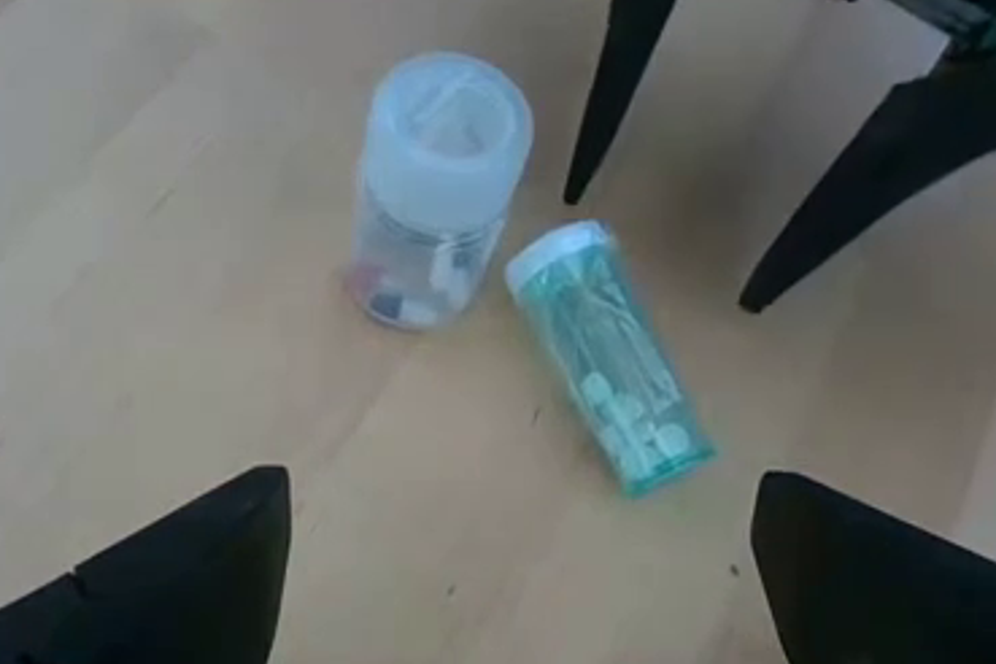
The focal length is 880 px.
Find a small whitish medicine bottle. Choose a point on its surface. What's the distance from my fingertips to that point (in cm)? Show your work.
Where the fingertips would meet: pixel (526, 520), depth ≈ 11.0 cm
Small whitish medicine bottle: pixel (452, 117), depth ≈ 16.6 cm
Ahead = object depth - fingertip depth = 16.6 - 11.0 = 5.6 cm
Right of the fingertips ≈ -0.9 cm
Down from the fingertips ≈ -6.7 cm
Distance = sqrt(ahead^2 + right^2 + down^2) = sqrt(5.6^2 + (-0.9)^2 + (-6.7)^2) = 8.8 cm
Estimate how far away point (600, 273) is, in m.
0.206
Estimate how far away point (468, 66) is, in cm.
17.2
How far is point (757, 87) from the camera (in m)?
0.271
